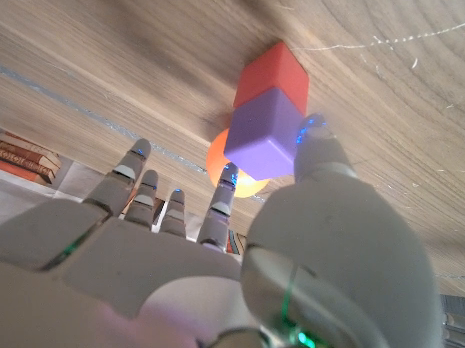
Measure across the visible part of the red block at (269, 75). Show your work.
Real size ~ 5.1 cm
Edge pixels: (242, 73), (308, 80)
Size in the image = sqrt((308 - 242)**2 + (80 - 73)**2) = 66 px
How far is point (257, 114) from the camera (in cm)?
14.4
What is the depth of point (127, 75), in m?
0.24
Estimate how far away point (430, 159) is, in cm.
22.3
